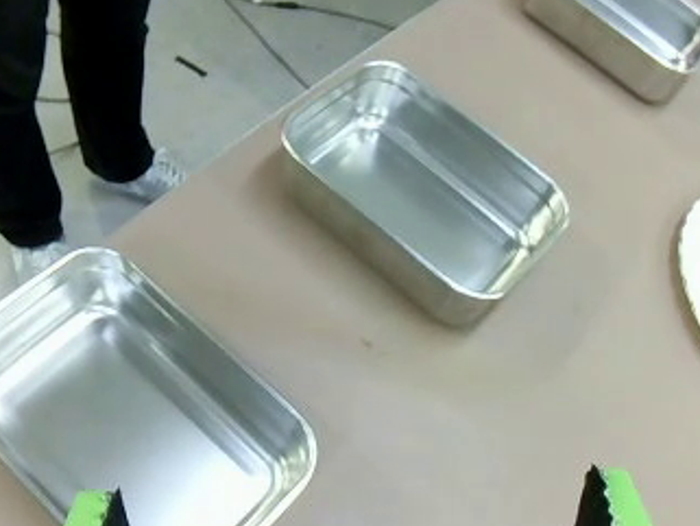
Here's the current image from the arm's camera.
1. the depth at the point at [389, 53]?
The point at [389, 53] sits about 0.657 meters away.
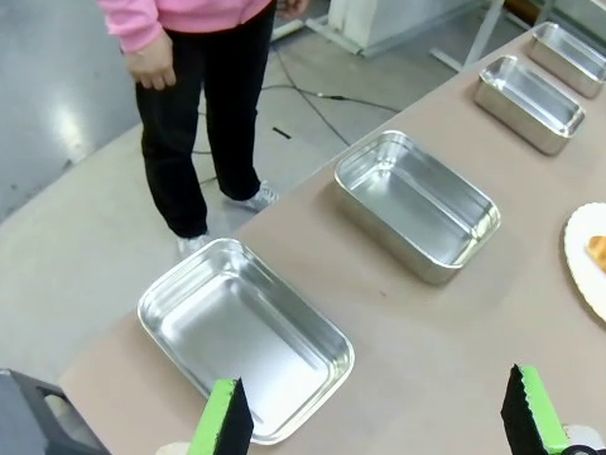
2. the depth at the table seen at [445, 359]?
The table seen at [445, 359] sits about 0.459 meters away.
